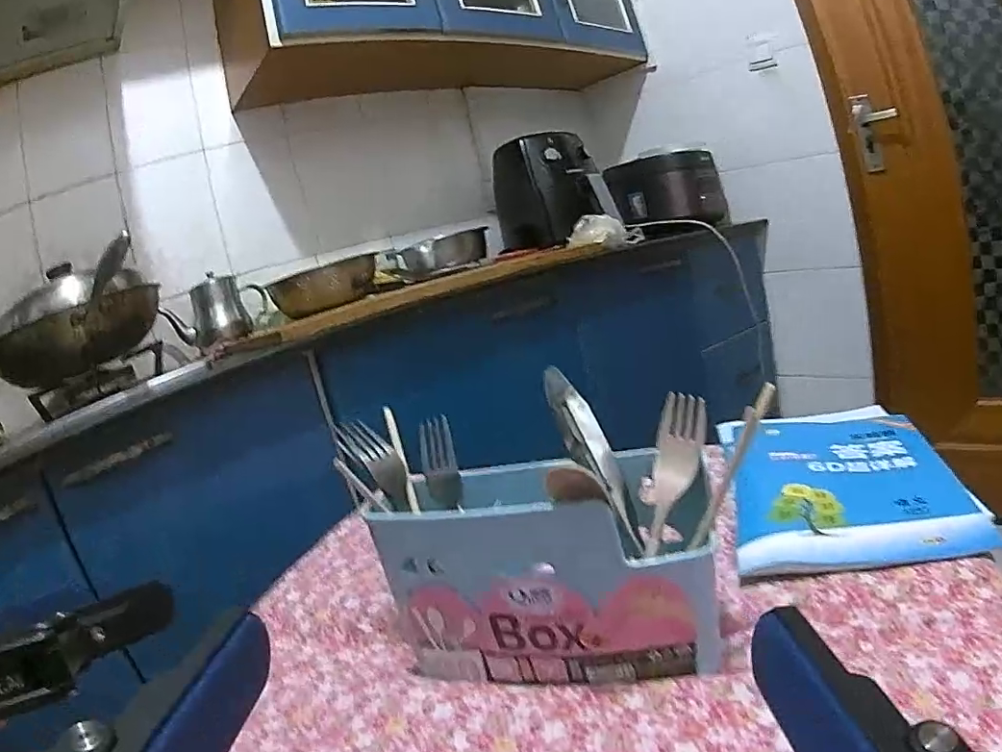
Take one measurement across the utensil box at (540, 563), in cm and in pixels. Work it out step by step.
Physical size ≈ 12.9 cm
Edge pixels: (532, 462), (550, 682)
Size in pixels = √((550 − 532)² + (682 − 462)²) = 221 px
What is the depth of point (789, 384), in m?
1.54
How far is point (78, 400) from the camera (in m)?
0.72
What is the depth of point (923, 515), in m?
0.35
